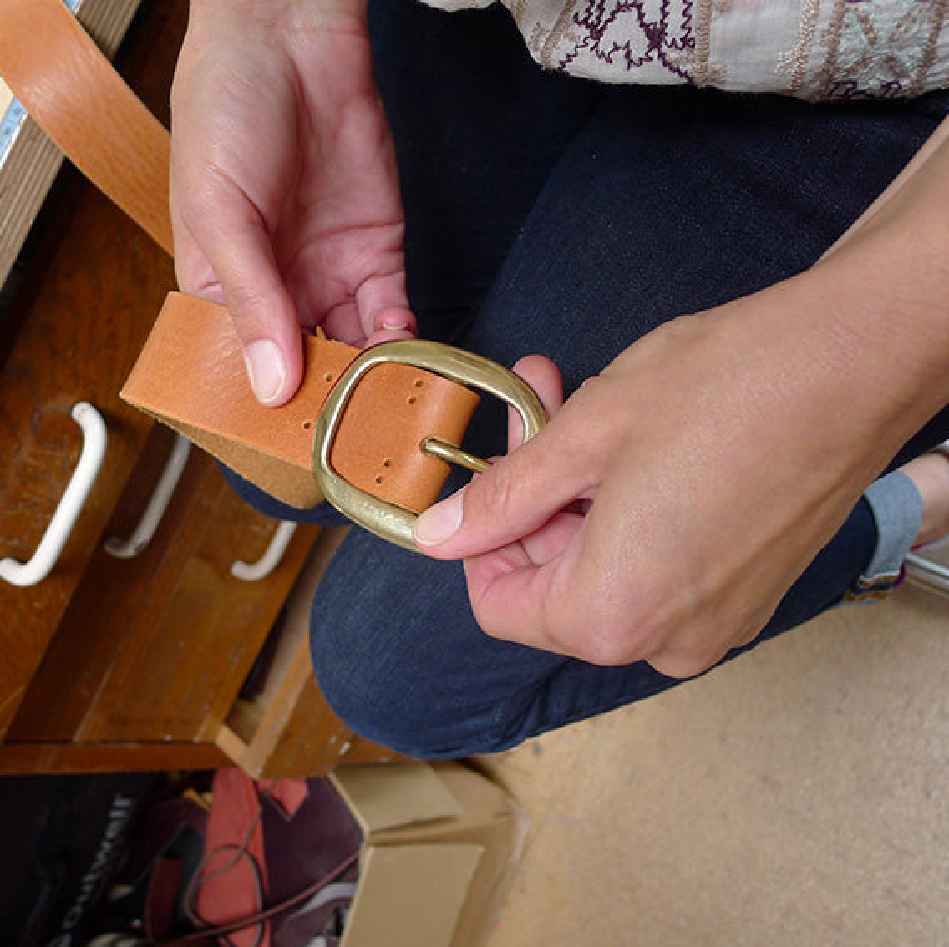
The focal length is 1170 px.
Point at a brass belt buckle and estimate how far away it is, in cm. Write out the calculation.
Location: (451, 453)
Edge pixels: (324, 495), (497, 363)
Apparent size = sqrt((497 - 324)^2 + (495 - 363)^2) = 218 px
Actual size ≈ 6.5 cm
Depth = focal length * actual size / apparent size = 1170 * 6.5 / 218 = 34.9 cm
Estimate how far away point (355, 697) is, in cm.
46.8
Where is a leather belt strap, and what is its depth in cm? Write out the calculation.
Location: (289, 426)
Edge pixels: (136, 363), (456, 443)
Apparent size = sqrt((456 - 136)^2 + (443 - 363)^2) = 330 px
Actual size ≈ 10.6 cm
Depth = focal length * actual size / apparent size = 1170 * 10.6 / 330 = 37.6 cm
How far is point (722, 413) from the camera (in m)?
0.285
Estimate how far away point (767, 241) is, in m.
0.364
